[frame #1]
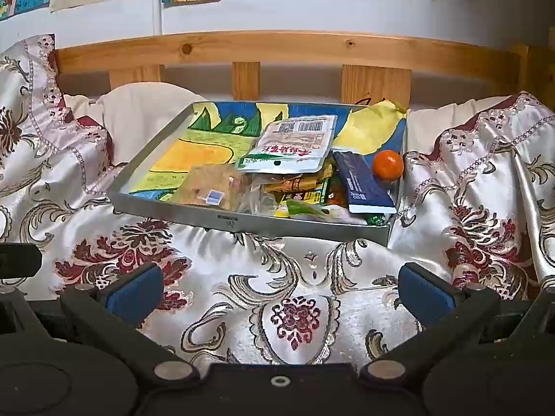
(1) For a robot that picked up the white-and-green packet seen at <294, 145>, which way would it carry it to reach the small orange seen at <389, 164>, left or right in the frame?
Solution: Right.
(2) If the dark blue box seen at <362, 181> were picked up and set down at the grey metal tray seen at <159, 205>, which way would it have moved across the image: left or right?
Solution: Left.
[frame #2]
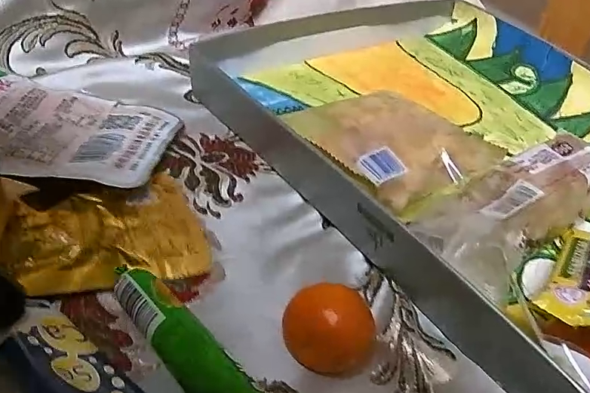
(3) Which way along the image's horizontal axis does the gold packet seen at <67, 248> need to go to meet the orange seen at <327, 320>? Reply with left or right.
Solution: Right.
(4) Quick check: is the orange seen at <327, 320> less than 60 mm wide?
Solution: Yes.
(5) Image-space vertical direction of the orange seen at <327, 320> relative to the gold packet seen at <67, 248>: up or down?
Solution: Down.
